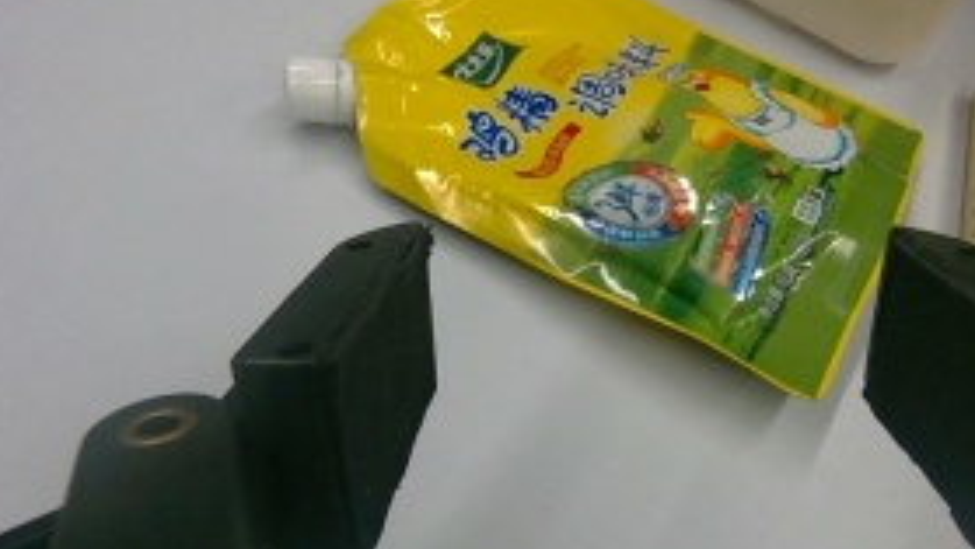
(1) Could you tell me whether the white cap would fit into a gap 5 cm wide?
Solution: yes
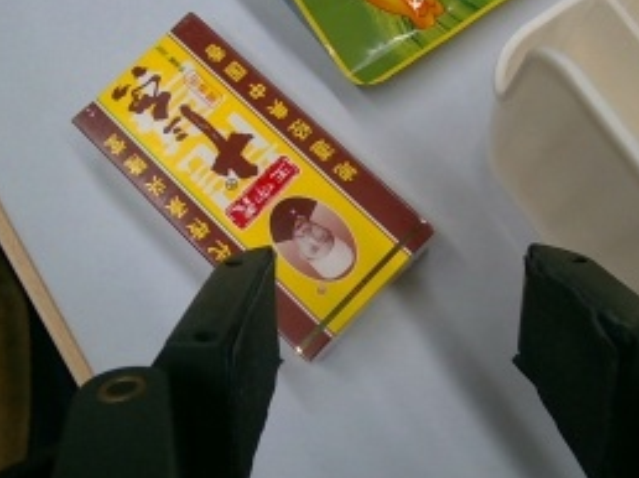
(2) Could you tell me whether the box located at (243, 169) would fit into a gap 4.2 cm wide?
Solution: no
